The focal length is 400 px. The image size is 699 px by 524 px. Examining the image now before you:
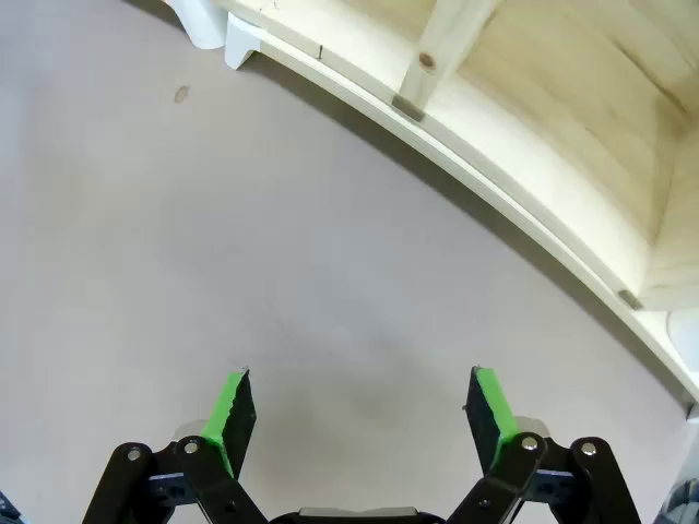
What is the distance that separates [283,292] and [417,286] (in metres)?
0.09

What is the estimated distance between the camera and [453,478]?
9.62 inches

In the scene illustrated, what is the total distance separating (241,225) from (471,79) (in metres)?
0.17

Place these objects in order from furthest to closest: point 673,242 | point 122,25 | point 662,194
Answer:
point 122,25 → point 662,194 → point 673,242

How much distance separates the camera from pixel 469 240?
10.68 inches

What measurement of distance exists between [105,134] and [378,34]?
0.21 metres

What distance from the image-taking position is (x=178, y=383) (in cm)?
23.3

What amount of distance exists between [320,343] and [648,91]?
12.87 inches

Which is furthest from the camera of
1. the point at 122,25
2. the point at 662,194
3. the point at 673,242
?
the point at 122,25

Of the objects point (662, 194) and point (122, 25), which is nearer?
point (662, 194)

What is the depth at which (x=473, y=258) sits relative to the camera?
0.885 feet

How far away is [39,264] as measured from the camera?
23.0cm

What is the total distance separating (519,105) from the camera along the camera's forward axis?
0.22m

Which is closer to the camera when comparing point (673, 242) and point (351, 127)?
point (673, 242)

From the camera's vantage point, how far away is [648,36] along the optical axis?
0.20 metres

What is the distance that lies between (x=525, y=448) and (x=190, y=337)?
0.21m

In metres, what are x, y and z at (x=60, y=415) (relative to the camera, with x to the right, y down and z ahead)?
(-0.207, 0.104, 0.215)

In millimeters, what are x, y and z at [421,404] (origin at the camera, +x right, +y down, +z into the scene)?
(47, 89, 250)

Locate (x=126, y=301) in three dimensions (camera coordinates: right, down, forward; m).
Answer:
(-0.150, 0.021, 0.236)

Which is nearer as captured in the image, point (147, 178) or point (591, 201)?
point (591, 201)

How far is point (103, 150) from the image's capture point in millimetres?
249

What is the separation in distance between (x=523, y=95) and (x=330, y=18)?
0.428 ft

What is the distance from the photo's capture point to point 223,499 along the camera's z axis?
73 mm
